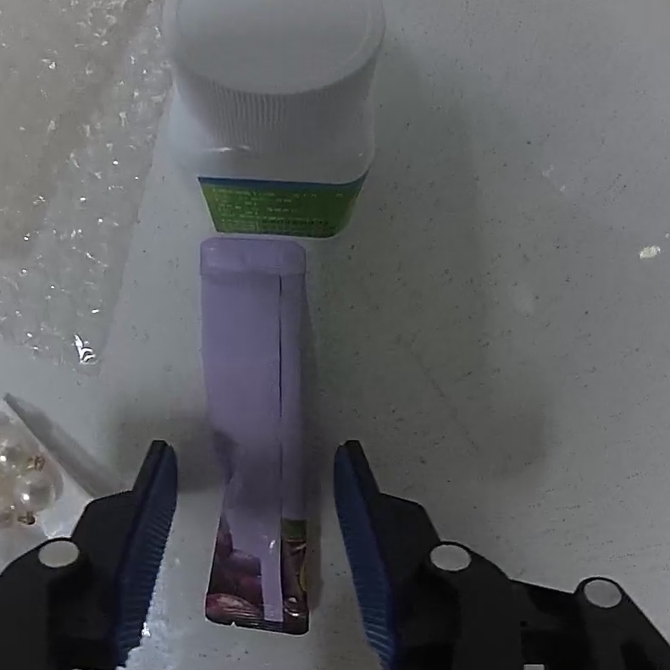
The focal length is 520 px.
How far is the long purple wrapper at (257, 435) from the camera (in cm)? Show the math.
True size ≈ 2.2 cm
Opposite edges: (214, 436), (305, 435)
Apparent size = √((305 − 214)² + (436 − 435)²) = 91 px
Depth = focal length × true size ÷ apparent size = 520 × 2.2 ÷ 91 = 12.6 cm
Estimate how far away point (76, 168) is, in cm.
14.1
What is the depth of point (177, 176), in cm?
14.0
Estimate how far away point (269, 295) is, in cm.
13.3
